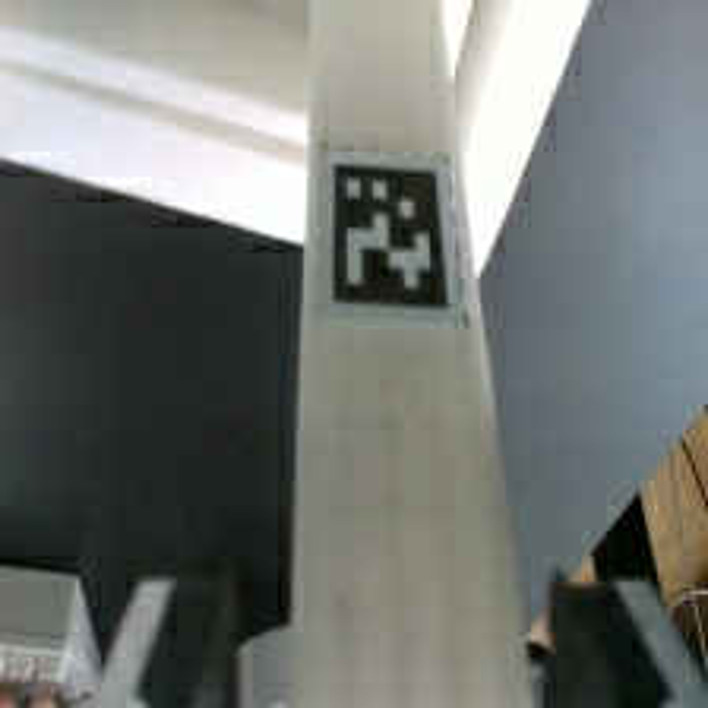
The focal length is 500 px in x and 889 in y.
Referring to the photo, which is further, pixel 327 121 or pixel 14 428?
pixel 14 428

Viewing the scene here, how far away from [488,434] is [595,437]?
25.1cm

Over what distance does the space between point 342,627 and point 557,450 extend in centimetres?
26.5

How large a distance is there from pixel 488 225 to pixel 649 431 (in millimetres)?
182

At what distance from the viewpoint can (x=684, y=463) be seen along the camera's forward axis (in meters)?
1.51

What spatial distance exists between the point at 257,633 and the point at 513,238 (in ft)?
0.97

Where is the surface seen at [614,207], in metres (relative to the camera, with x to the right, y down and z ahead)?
(0.107, -0.033, 0.211)

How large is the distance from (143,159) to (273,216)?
4.0 cm

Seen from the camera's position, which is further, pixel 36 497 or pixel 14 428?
pixel 36 497

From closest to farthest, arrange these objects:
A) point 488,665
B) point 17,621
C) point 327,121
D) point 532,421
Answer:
point 488,665 < point 327,121 < point 532,421 < point 17,621

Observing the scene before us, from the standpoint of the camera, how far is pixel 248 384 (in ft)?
0.84

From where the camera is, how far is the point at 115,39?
141 millimetres

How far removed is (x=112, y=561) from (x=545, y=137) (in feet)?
1.03

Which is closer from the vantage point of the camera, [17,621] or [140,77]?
[140,77]

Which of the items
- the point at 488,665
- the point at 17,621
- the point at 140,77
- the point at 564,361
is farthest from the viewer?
the point at 17,621

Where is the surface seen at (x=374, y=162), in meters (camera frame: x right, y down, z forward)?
(0.003, -0.020, 0.096)

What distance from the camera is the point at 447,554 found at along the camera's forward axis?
0.07m

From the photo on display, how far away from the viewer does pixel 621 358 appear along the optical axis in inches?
10.21

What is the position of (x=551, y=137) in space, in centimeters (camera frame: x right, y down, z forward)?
(7.4, -4.6, 19.4)

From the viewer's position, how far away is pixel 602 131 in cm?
19.3

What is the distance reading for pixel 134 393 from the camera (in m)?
0.26

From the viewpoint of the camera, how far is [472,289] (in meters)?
0.09

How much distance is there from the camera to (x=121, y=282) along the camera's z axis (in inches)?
8.72
